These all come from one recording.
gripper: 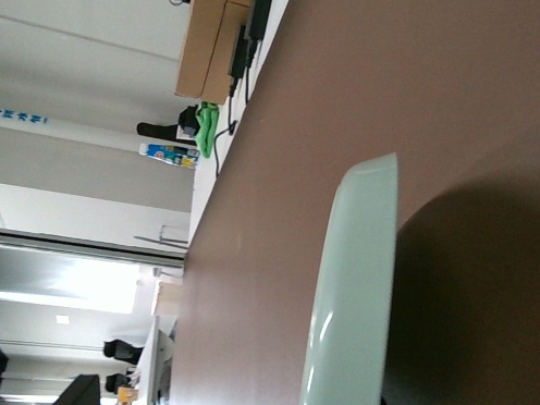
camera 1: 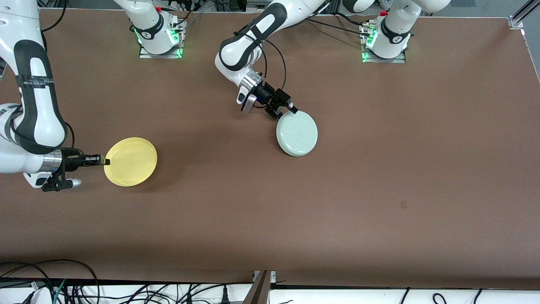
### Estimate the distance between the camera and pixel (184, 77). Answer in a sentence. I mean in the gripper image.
Along the camera's viewing axis, pixel (184, 77) is 1.049 m out.

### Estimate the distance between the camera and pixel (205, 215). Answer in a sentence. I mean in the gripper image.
By my estimate, pixel (205, 215) is 1.043 m from the camera.

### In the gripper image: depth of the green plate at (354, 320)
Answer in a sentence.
Measured from the camera, the green plate at (354, 320) is 0.137 m away.

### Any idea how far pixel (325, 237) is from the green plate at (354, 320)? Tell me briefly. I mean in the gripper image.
Straight-line distance, pixel (325, 237) to the green plate at (354, 320): 0.233 m.

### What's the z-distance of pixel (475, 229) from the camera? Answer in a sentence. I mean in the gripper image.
Pixel (475, 229) lies at roughly 0.208 m from the camera.

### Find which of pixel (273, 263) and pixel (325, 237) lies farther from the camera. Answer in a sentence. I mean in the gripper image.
Comparing pixel (325, 237) and pixel (273, 263), the more distant object is pixel (273, 263).

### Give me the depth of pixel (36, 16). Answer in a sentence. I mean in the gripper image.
In camera coordinates, pixel (36, 16) has a depth of 2.523 m.

